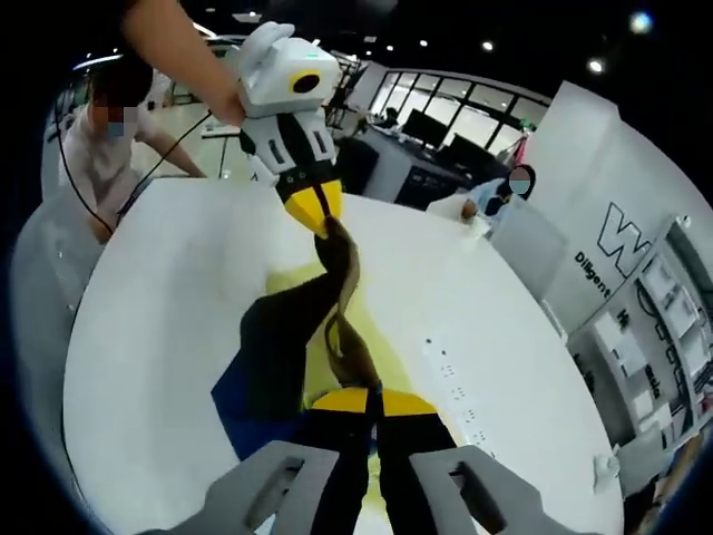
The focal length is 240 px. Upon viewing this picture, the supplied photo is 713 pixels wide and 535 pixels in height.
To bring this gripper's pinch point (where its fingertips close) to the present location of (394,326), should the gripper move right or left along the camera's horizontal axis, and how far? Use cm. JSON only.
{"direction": "right", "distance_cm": 2.9}

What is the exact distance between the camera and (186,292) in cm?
25.6

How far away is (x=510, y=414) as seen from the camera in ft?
1.039

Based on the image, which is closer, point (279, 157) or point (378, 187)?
point (279, 157)

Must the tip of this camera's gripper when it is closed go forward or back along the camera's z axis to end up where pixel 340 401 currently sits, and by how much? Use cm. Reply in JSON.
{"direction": "back", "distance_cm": 4.1}

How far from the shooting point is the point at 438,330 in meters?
0.402

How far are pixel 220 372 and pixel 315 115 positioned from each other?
29.2cm

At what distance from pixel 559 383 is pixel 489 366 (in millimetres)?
306

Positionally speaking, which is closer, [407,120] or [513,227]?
[513,227]

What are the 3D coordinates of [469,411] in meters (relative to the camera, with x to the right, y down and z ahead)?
(0.153, 0.206, 0.298)

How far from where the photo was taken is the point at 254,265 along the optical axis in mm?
343

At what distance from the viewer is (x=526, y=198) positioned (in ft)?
4.820

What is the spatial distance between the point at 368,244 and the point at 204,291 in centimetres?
34.0

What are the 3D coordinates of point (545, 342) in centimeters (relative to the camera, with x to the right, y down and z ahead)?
(51.6, 18.9, 53.5)

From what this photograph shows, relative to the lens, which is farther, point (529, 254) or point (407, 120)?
point (407, 120)

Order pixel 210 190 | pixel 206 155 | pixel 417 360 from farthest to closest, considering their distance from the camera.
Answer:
pixel 206 155, pixel 210 190, pixel 417 360

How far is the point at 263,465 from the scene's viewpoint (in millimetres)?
45

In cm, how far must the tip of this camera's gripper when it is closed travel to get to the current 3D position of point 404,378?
20.0

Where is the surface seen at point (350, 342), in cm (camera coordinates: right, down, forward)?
(-1.2, 3.9, 14.0)

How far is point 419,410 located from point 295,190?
17.5 centimetres

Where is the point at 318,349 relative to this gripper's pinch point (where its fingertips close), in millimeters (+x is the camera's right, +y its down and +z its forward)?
(-77, 35, 157)

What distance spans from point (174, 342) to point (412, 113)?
2.885m

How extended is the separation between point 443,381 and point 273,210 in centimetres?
46.6

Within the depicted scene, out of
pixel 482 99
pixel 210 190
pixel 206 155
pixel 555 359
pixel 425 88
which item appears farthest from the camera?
pixel 425 88

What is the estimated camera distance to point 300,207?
7.06 inches

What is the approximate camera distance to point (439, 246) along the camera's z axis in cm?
64.4

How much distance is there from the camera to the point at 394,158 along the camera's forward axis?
205.9 centimetres
